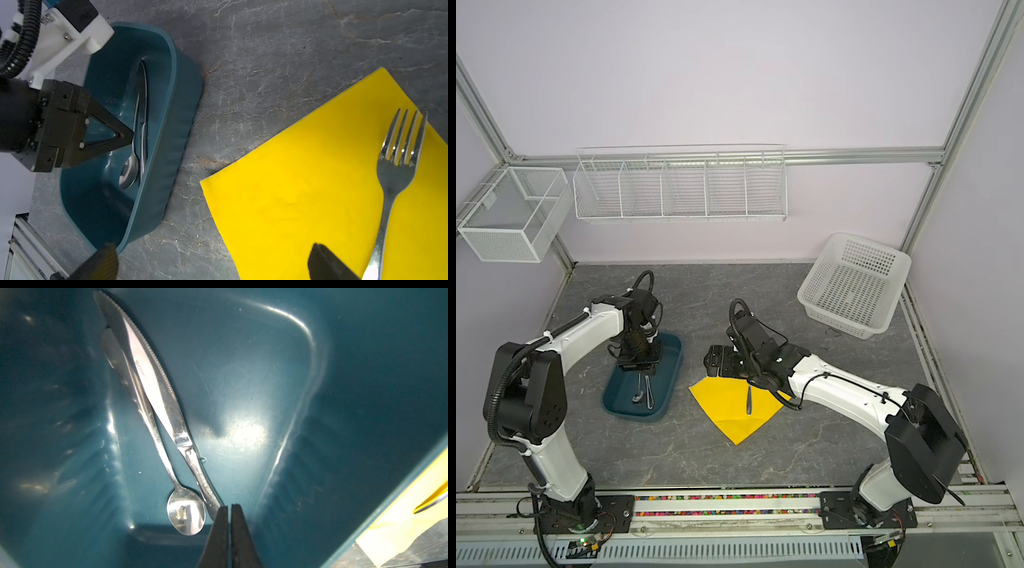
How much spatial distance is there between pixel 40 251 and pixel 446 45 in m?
0.667

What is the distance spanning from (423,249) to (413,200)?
3.1 cm

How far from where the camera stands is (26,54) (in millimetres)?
150

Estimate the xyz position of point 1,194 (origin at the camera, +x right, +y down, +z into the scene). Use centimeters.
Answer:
(-50.4, 11.3, 49.0)

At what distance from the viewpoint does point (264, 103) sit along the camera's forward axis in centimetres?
23.5

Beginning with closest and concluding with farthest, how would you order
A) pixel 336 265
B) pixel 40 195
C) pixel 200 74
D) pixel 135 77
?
pixel 336 265 < pixel 200 74 < pixel 135 77 < pixel 40 195

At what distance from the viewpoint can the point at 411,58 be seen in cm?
17.9

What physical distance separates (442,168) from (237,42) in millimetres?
203

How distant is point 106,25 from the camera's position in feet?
0.681

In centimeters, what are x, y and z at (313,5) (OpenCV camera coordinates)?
(8.6, -12.1, 21.6)

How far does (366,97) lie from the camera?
7.49 inches

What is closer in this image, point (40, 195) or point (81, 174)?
point (81, 174)

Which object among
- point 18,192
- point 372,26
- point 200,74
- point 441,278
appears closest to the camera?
point 441,278

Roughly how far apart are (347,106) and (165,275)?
271 mm

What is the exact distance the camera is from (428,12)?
0.575ft

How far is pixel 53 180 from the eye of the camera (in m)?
0.451

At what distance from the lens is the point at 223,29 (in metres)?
0.266

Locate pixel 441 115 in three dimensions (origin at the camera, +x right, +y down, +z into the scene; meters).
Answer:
(0.155, -0.017, 0.170)

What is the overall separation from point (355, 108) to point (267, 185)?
0.327 feet

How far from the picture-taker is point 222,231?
0.244m

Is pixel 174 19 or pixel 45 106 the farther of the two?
pixel 174 19

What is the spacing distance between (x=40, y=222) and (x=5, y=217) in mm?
123

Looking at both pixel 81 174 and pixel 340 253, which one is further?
pixel 81 174
